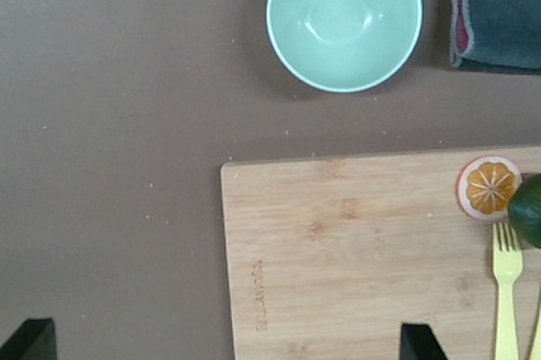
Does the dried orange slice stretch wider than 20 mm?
yes

